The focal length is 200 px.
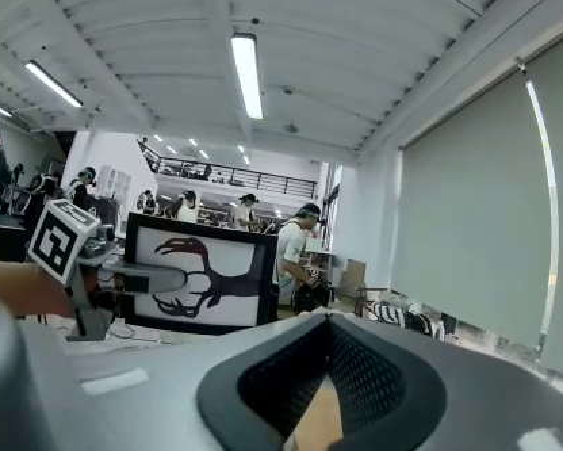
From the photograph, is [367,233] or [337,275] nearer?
[367,233]

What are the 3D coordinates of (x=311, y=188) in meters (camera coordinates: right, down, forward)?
(0.720, -0.892, 4.889)

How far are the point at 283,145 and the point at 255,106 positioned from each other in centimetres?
140.5

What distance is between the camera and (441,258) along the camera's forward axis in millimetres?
1396

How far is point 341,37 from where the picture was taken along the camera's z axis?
4.386 ft

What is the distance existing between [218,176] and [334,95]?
3.643 meters

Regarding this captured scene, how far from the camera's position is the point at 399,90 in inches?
68.06

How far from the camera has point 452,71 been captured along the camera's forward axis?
40.65 inches

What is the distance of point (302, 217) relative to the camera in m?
1.888

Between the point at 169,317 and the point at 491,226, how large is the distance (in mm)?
1673

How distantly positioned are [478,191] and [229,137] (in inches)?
145.88

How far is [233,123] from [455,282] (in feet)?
12.634

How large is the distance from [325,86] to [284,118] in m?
1.011

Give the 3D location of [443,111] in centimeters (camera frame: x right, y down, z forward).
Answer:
(145.6, -109.3, 136.6)

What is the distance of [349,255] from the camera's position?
10.898 feet

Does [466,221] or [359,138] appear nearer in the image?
[466,221]

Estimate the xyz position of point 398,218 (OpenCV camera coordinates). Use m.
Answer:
(1.437, -0.081, 2.250)

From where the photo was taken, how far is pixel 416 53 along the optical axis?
1.209 m

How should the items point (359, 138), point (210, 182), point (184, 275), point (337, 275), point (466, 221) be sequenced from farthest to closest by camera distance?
1. point (210, 182)
2. point (337, 275)
3. point (359, 138)
4. point (466, 221)
5. point (184, 275)

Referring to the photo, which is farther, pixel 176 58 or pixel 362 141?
pixel 362 141

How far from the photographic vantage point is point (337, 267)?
3.654m

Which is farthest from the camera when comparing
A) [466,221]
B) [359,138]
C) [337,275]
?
[337,275]

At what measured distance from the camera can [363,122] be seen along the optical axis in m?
2.552
